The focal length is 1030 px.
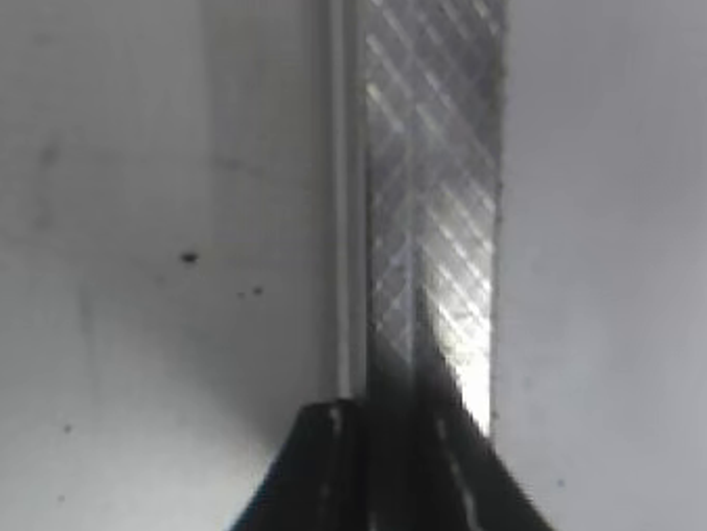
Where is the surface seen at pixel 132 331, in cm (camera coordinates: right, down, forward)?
(-2.6, 0.8, 11.9)

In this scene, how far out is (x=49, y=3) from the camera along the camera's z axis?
0.342ft

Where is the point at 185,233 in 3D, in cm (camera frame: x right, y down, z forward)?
(-1.9, -0.4, 11.6)

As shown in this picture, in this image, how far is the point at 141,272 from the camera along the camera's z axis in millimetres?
117

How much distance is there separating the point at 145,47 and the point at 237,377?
4.1 centimetres

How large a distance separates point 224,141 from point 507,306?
0.133 ft

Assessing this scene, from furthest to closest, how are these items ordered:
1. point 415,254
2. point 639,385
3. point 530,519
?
point 639,385
point 415,254
point 530,519

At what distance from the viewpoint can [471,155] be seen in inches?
4.44

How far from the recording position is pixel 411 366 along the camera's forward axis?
0.388 ft

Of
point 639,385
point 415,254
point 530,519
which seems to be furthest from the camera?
point 639,385

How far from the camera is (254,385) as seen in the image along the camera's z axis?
12.5 centimetres

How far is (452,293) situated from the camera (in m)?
0.117

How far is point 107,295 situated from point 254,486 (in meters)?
0.032

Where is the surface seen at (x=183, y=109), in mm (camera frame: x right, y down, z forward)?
(-19, -17, 111)

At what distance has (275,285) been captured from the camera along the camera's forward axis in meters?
0.121

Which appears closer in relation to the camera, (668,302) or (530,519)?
(530,519)

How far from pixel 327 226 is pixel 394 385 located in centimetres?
2.0

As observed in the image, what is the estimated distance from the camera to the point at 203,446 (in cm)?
12.7

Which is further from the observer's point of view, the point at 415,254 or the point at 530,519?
the point at 415,254

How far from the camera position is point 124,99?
0.358 feet

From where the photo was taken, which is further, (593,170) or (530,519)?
(593,170)

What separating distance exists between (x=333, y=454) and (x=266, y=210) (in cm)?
3.0
